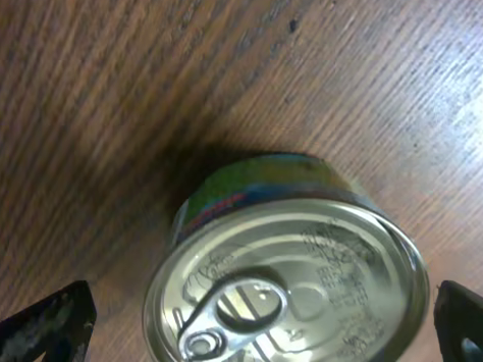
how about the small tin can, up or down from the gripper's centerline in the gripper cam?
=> up
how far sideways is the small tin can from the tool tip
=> right by 0.7 centimetres
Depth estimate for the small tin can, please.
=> approx. 8.7 centimetres
